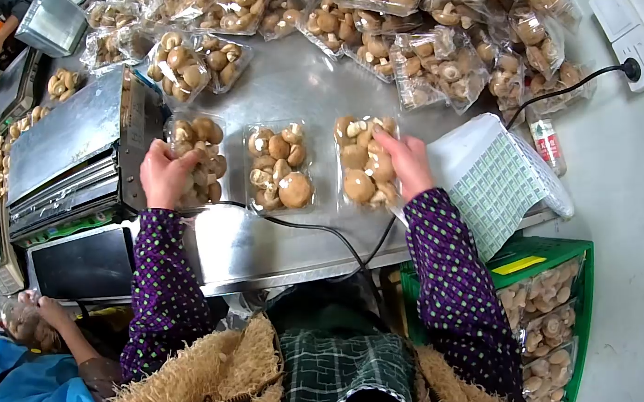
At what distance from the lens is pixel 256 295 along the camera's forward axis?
1262 mm

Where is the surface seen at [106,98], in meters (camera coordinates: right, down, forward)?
(-0.399, -0.196, 0.393)

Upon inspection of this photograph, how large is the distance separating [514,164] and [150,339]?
0.67m

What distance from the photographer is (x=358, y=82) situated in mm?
558

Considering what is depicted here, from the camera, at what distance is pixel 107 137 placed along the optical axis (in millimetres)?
386

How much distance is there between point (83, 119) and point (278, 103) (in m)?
0.41

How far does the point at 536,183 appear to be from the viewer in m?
0.46

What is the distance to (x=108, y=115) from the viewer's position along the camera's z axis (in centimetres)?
39.0

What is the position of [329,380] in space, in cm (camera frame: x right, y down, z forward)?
(0.7, 15.9, 21.8)

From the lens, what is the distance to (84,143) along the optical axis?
0.39 meters

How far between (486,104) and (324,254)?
0.48 meters

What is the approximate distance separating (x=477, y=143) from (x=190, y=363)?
1.756 ft

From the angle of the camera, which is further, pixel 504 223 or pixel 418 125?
pixel 418 125

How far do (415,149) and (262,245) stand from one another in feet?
1.06

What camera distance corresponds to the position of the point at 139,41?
0.55m

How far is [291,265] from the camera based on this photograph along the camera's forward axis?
0.53 metres

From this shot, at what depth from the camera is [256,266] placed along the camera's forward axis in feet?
1.75

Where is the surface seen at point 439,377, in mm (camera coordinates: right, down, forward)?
(113, 167, 219)

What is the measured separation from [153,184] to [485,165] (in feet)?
1.82
